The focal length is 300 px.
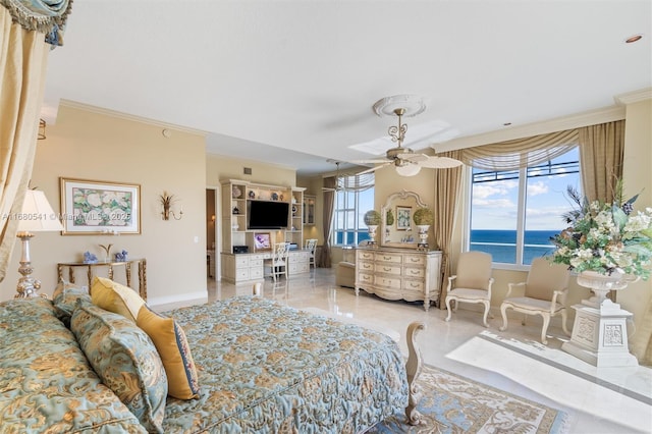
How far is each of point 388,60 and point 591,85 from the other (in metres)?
2.17

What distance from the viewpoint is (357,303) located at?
520 centimetres

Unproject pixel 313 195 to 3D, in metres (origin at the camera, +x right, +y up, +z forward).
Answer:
(-0.43, 0.74, 10.00)

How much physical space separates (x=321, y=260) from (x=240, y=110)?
653 cm

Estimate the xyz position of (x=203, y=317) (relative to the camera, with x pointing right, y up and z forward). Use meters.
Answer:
(-0.92, -0.75, 2.23)

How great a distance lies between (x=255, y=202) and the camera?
294 inches

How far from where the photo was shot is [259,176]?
25.6 ft

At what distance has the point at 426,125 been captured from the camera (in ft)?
13.6

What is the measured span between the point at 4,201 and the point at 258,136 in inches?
155

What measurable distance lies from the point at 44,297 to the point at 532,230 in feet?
17.9

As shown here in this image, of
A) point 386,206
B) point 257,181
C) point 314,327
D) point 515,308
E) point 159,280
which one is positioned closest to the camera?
point 314,327

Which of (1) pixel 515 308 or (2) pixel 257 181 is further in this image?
(2) pixel 257 181

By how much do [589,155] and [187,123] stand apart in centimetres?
533

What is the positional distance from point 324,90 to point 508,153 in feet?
9.96

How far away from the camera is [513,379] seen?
2.67 m

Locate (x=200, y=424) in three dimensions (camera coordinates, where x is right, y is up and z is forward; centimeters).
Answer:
(-46, -76, 110)

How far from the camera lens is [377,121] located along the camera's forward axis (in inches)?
156

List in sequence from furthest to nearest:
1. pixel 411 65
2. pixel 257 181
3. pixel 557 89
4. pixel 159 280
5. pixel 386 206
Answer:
pixel 257 181, pixel 386 206, pixel 159 280, pixel 557 89, pixel 411 65

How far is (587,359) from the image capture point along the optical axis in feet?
9.86

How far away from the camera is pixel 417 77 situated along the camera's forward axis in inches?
110

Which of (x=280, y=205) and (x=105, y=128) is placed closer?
(x=105, y=128)

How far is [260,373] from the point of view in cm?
143
